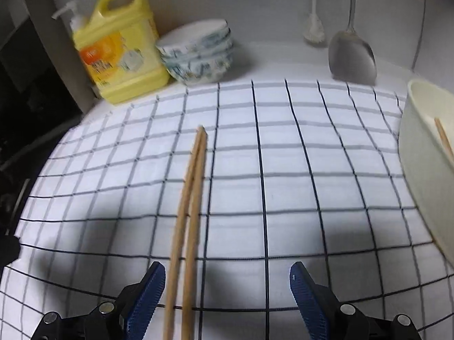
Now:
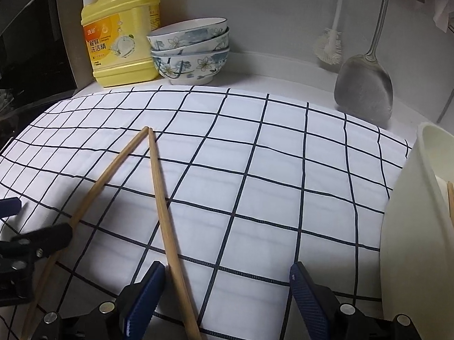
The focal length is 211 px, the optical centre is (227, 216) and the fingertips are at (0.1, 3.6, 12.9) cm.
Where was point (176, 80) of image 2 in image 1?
[196, 81]
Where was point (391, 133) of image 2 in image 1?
[382, 89]
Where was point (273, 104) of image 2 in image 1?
[291, 87]
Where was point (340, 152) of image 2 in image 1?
[354, 116]
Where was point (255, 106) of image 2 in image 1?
[278, 91]
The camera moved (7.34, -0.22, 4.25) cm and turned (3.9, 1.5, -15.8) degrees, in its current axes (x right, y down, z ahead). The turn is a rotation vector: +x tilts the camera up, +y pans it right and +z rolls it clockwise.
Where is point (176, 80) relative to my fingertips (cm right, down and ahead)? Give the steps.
In image 1: (196, 81)
Lens distortion: too large to triangulate
Estimated depth ~ 24.8 cm
Right of the camera ~ -7.3 cm
Down from the camera ~ -19.4 cm
From the fingertips = (right, down, depth) - fingertips = (-7.3, -19.4, 24.8) - (0.1, 3.6, 12.9) = (-7.4, -23.0, 11.9) cm
Between the fingers? no
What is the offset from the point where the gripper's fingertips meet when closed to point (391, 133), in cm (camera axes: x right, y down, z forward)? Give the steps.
In image 1: (382, 89)
Lens distortion: too large to triangulate
Estimated depth ~ 19.1 cm
Right of the camera ~ 20.8 cm
Down from the camera ~ -10.5 cm
From the fingertips = (right, down, depth) - fingertips = (20.8, -10.5, 19.1) - (0.1, 3.6, 12.9) = (20.7, -14.1, 6.2) cm
Between the fingers? no
